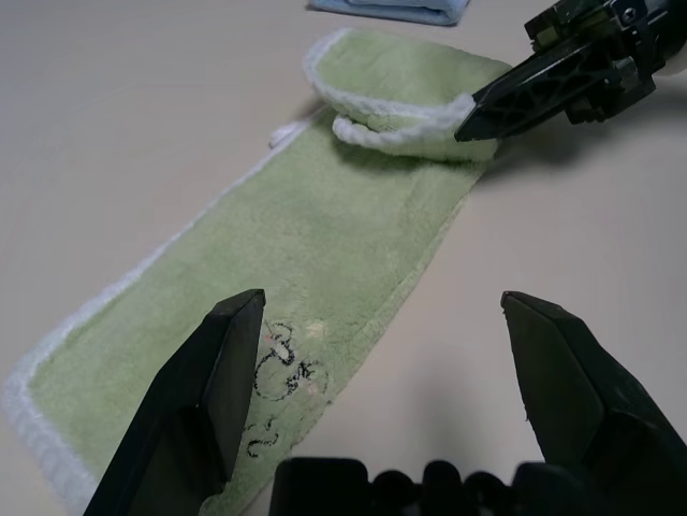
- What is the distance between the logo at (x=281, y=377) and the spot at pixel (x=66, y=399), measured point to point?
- 3 in
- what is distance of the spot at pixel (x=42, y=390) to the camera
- 7 in
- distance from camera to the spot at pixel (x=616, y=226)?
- 9 in
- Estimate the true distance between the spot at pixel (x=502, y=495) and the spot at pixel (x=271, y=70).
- 15 in
